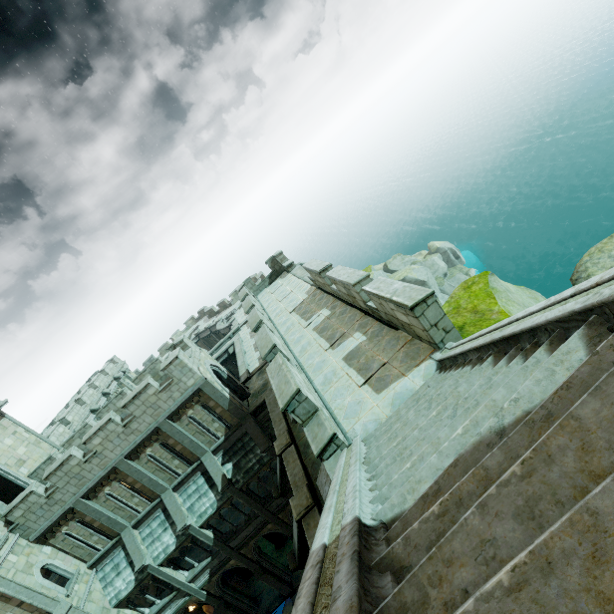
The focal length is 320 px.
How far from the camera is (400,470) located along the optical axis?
128 inches

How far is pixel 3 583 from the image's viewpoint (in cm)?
1506

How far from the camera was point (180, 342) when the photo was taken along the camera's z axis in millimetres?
19895

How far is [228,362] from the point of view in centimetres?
3461

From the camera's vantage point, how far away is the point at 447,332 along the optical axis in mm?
6905

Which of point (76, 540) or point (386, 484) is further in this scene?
point (76, 540)

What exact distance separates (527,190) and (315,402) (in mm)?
76629

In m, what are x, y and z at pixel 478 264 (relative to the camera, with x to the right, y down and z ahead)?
(25.77, -6.26, 48.36)

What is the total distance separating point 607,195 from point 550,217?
660 cm

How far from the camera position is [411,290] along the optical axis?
7.00 m

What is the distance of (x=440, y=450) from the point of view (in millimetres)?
2635

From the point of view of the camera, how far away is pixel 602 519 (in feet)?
3.53

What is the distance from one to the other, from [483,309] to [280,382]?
5.25 metres

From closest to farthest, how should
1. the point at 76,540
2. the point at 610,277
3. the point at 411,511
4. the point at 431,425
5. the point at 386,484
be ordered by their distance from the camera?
1. the point at 411,511
2. the point at 610,277
3. the point at 386,484
4. the point at 431,425
5. the point at 76,540

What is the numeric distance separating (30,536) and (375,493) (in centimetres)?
2388

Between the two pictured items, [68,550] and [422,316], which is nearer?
[422,316]

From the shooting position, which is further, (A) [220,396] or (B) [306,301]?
(A) [220,396]

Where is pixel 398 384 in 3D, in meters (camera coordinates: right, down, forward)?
(2.02, 1.73, 7.09)

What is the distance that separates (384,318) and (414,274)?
1277 inches

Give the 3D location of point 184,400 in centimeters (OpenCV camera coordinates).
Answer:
(-692, 530, 1786)

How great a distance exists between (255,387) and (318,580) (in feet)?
70.6

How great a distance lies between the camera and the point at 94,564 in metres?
18.6

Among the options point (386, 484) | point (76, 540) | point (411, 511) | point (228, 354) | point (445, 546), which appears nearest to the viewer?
point (445, 546)
